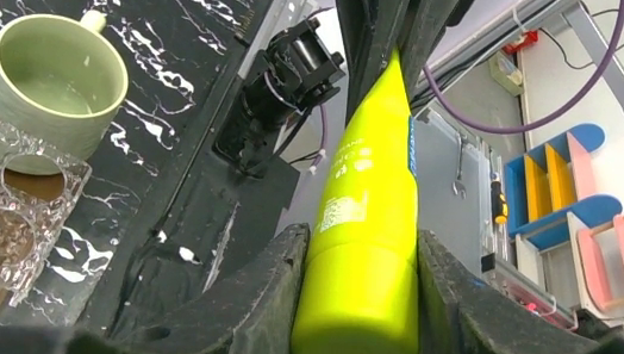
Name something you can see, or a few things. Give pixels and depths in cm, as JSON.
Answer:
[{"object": "green tube", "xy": [370, 178], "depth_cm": 13.9}]

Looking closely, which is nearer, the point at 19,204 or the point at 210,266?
the point at 19,204

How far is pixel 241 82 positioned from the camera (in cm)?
68.1

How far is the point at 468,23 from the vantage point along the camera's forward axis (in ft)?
2.706

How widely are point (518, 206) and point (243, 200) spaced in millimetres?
2497

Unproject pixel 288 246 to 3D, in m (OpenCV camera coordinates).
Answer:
(-0.005, 0.016, 0.120)

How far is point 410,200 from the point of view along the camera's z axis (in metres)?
0.139

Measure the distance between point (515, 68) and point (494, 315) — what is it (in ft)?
13.069

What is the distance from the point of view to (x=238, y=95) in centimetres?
65.7

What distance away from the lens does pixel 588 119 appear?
2.876m

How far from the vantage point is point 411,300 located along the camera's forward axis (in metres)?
0.112

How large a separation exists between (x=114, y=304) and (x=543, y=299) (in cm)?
71.3

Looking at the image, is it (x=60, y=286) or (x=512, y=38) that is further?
(x=512, y=38)

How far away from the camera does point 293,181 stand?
2.168 feet

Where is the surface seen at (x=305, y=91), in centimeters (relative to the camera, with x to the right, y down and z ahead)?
(-0.6, -9.4, 56.9)

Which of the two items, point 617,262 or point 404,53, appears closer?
point 404,53

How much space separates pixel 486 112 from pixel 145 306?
3020mm

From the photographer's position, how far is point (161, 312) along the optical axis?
0.485 m
